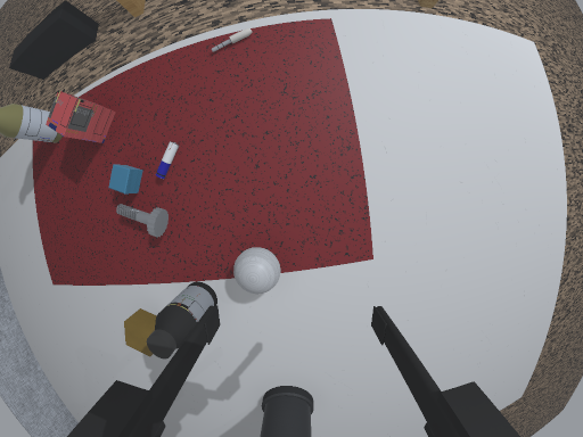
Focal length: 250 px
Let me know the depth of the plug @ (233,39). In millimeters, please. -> 271 millimetres
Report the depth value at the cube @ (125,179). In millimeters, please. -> 277 millimetres
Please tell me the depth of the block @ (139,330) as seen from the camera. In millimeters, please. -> 291 millimetres
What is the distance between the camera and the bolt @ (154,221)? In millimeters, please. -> 281 millimetres
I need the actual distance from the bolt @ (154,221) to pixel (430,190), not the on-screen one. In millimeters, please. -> 367 millimetres
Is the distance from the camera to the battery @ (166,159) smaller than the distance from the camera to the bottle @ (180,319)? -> no
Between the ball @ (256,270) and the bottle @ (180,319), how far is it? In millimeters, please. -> 102 millimetres
